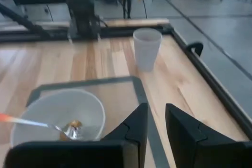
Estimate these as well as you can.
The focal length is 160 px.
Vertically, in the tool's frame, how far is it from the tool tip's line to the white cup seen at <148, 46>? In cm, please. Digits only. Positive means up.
0.1
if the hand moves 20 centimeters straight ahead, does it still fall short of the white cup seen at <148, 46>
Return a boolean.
True
